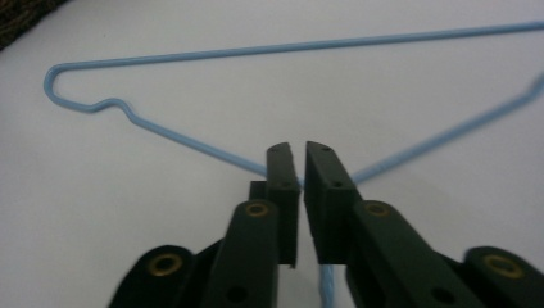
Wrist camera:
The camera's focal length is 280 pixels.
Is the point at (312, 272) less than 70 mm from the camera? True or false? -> false
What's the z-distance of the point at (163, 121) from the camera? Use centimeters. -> 18.6 cm
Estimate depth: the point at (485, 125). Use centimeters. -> 15.7 cm
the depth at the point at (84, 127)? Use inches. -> 7.6 in
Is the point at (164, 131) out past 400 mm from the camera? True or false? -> false
